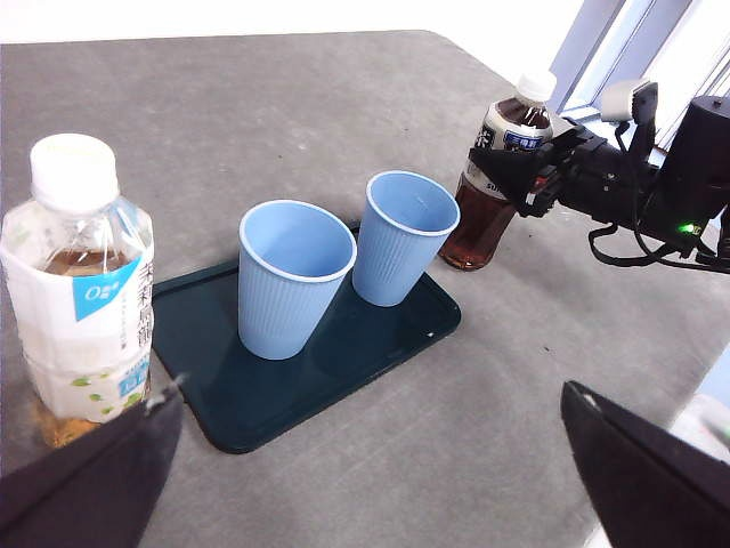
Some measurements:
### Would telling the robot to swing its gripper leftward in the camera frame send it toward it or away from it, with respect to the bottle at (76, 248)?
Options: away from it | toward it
toward it

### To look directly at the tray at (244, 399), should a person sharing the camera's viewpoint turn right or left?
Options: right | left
left

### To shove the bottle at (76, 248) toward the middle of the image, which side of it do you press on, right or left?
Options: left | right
left

